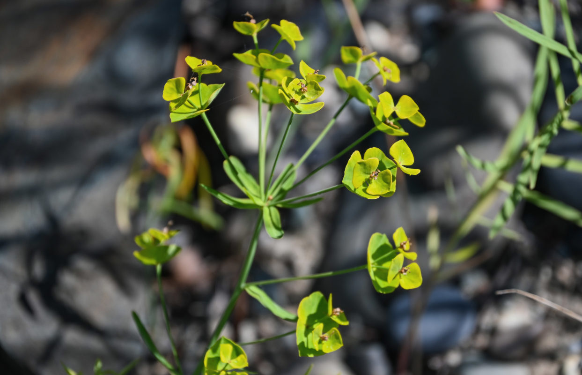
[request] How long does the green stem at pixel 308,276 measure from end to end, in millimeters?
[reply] Around 39 millimeters, longest side.
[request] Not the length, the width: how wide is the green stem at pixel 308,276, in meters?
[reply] Around 0.001 meters across.
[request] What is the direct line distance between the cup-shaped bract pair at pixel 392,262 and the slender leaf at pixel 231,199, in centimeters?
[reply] Just about 5.4 centimeters.
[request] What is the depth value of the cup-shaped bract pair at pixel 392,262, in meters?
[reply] Roughly 0.175 meters.
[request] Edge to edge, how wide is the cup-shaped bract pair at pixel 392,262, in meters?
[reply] The cup-shaped bract pair at pixel 392,262: about 0.018 meters.
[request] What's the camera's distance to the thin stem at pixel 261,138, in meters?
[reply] The depth is 0.188 meters.
